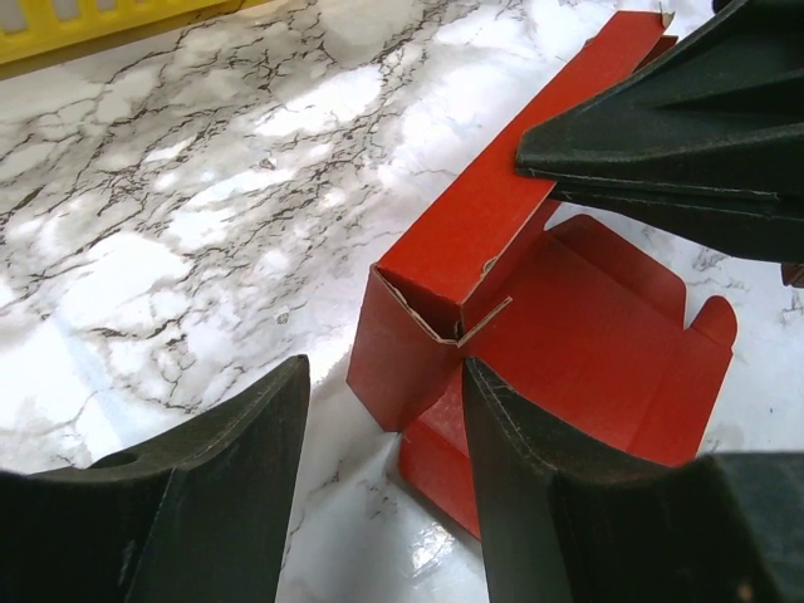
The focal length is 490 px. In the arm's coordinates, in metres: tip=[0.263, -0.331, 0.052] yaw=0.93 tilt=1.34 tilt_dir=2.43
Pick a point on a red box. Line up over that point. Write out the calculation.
Red box: at (568, 310)
Going straight down, the gripper lands at: (384, 369)
Offset right in the image: about 0.091 m
Offset up in the image: about 0.047 m
Image right, in the arm's axes = (cos(yaw), sin(yaw)) = (cos(0.93), sin(0.93)) = (0.598, 0.802)
Image up, in the arm's axes = (-sin(yaw), cos(yaw)) = (-0.802, 0.598)
Move = offset right * image right + offset up * image up = 0.091 * (0.598, 0.802) + 0.047 * (-0.802, 0.598) = (0.017, 0.101) m
Target = tip + move = (0.263, -0.331) + (0.017, 0.101) = (0.280, -0.230) m
Distance to move = sqrt(0.017^2 + 0.101^2) = 0.102 m
Lined up already (within 0.02 m)? 0.102 >= 0.02, so no
